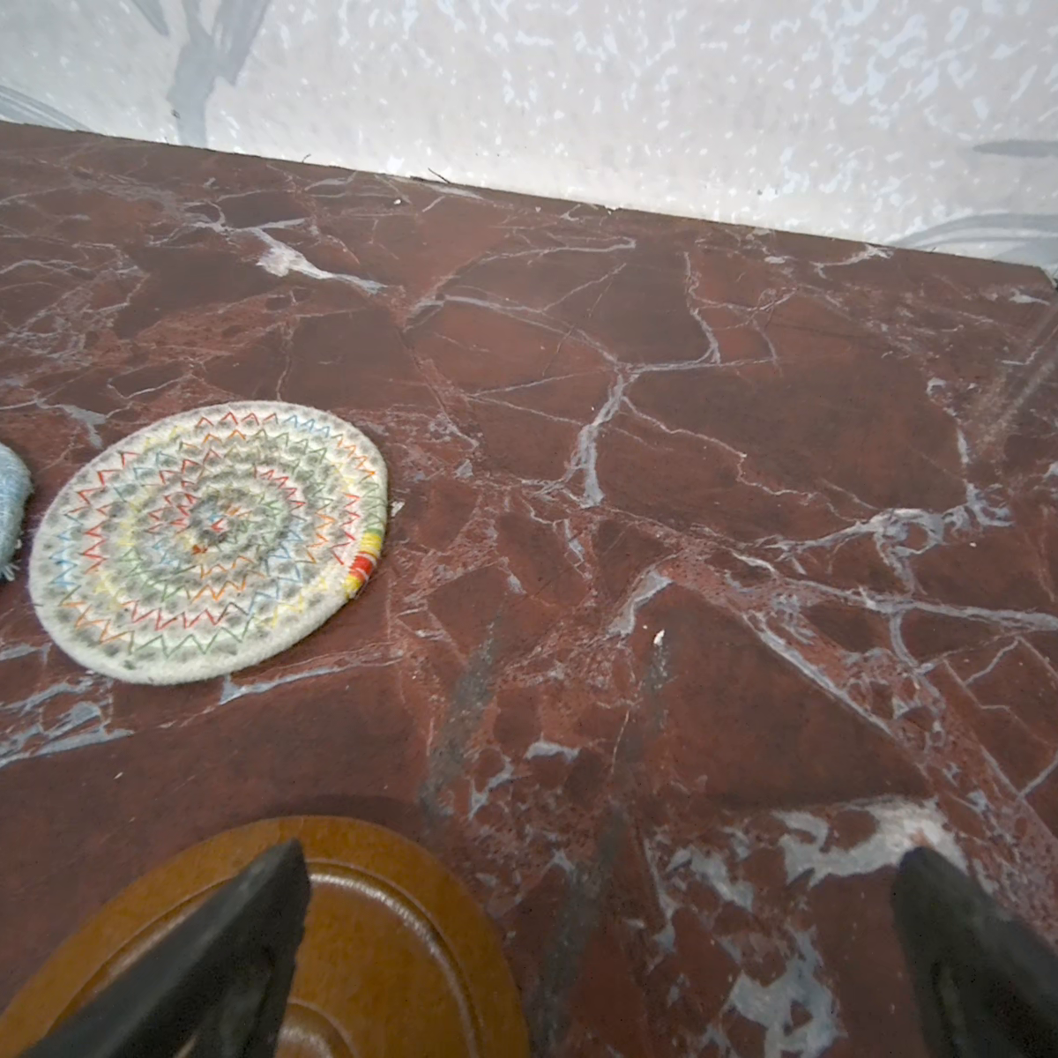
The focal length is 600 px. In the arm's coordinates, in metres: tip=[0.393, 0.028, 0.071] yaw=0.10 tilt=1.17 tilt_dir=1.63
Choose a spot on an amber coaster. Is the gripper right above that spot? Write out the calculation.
Amber coaster: pixel (390, 935)
Where the gripper would land: (561, 939)
Error right in the picture ≈ -0.037 m
Error up in the picture ≈ -0.001 m
Picture right, in the arm's axes = (cos(yaw), sin(yaw)) = (cos(0.10), sin(0.10)) = (0.995, 0.100)
Picture up, in the arm's axes = (-sin(yaw), cos(yaw)) = (-0.100, 0.995)
Move = error right · picture right + error up · picture up = -0.037 · (0.995, 0.100) + (-0.001) · (-0.100, 0.995) = (-0.037, -0.005) m
Target = tip + move = (0.393, 0.028) + (-0.037, -0.005) = (0.356, 0.023) m
Distance to move = √((-0.037)² + (-0.005)²) = 0.037 m
Lined up (within 0.02 m)? 0.037 ≥ 0.02, so no
